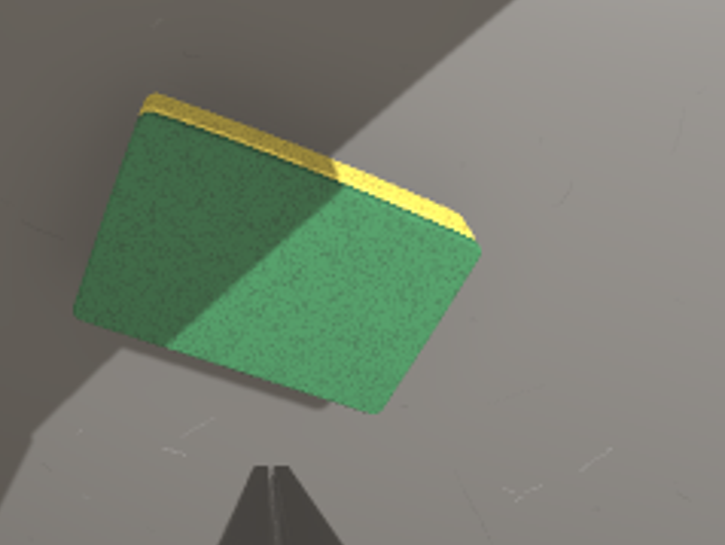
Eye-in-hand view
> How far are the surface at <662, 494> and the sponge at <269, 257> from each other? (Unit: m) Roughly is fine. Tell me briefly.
Roughly 0.24 m.
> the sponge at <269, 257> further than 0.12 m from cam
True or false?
True
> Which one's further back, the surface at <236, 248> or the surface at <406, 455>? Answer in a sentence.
The surface at <406, 455> is the more distant one.
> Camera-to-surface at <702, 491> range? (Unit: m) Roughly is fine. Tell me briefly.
About 0.35 m.
